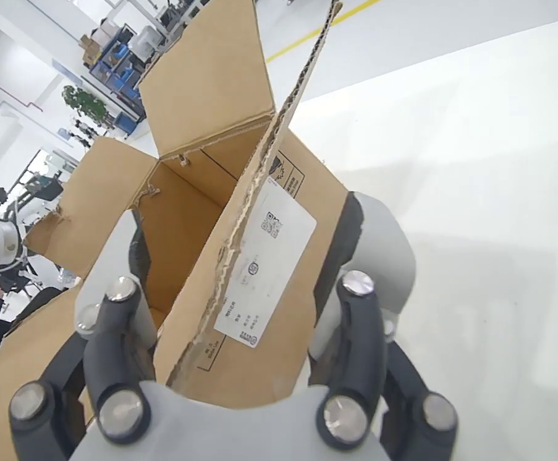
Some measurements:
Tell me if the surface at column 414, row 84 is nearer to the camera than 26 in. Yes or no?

yes

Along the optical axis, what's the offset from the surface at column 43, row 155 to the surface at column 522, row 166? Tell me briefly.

About -240.7 in.

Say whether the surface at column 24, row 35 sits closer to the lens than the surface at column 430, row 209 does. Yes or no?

no

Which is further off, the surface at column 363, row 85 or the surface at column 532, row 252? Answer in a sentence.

The surface at column 363, row 85 sits farther back.

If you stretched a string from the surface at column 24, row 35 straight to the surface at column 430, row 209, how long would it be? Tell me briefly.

About 316.3 in.

